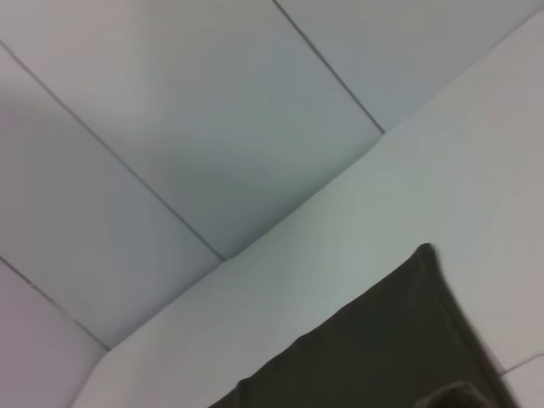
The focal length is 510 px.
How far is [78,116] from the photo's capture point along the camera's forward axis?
0.911 metres

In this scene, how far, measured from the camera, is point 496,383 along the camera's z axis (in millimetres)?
321

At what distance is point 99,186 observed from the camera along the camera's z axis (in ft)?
3.192

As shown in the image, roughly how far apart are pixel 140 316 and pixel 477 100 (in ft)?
2.603

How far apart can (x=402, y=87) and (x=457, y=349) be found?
53.4cm

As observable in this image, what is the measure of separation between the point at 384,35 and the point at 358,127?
0.148m

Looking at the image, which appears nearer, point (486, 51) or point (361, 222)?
point (361, 222)

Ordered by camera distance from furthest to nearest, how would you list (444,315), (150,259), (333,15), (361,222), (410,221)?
(150,259) → (333,15) → (361,222) → (410,221) → (444,315)

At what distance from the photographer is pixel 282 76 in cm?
82.8

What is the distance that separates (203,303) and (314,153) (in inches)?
12.96

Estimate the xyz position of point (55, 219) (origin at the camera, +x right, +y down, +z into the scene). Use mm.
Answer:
(-436, 28, 1024)

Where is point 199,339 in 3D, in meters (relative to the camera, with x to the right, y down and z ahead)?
(-0.118, 0.204, 0.787)

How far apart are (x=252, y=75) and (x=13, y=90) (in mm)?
427

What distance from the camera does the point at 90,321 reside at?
1.138m

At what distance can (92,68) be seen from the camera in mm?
867

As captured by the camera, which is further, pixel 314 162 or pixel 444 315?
pixel 314 162

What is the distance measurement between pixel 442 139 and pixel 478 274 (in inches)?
12.23

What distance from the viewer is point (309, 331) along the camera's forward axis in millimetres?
550

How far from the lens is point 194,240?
100.2 cm

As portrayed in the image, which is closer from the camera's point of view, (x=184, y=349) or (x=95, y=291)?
(x=184, y=349)

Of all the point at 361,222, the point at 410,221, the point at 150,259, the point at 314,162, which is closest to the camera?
the point at 410,221

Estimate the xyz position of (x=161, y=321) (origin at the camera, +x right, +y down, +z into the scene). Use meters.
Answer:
(-0.229, 0.232, 1.033)

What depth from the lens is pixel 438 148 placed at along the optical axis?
2.212 ft
